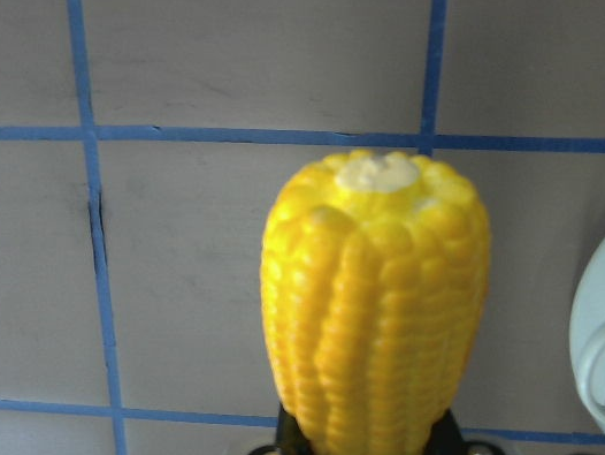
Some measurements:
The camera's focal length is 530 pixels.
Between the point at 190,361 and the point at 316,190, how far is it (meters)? 0.359 meters
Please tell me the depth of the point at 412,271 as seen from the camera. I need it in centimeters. 9.8 centimeters
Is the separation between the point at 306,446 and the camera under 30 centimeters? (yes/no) yes
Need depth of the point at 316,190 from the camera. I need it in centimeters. 11.0 centimeters
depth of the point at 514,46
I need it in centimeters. 33.8 centimeters
